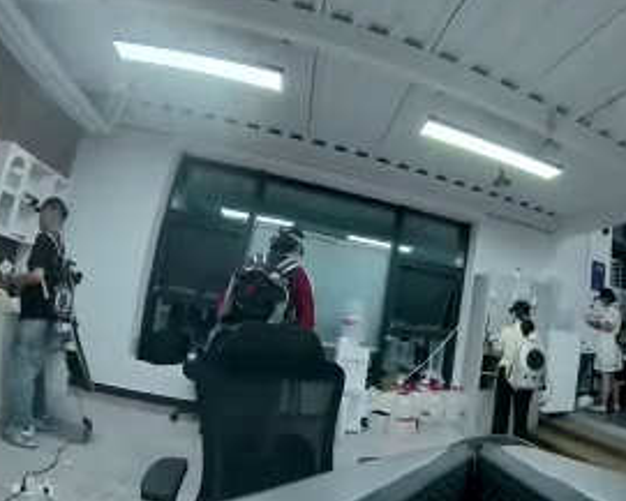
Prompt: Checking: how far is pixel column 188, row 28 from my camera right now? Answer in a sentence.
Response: Looking through the camera, pixel column 188, row 28 is about 257 cm away.

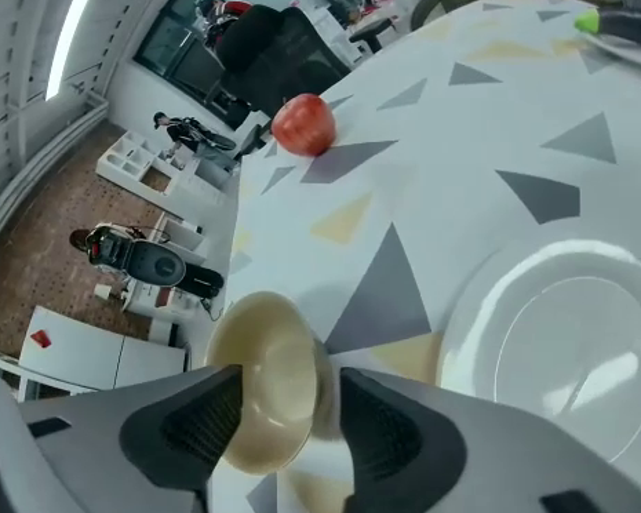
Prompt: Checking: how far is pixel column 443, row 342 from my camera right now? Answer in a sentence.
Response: Looking through the camera, pixel column 443, row 342 is about 11 cm away.

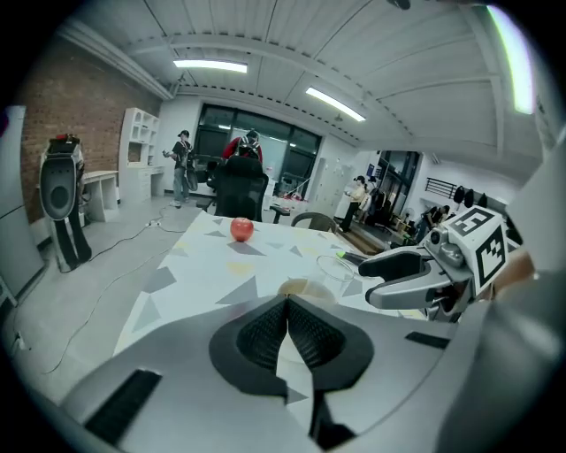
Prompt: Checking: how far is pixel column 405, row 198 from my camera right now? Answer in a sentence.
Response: Looking through the camera, pixel column 405, row 198 is about 435 cm away.

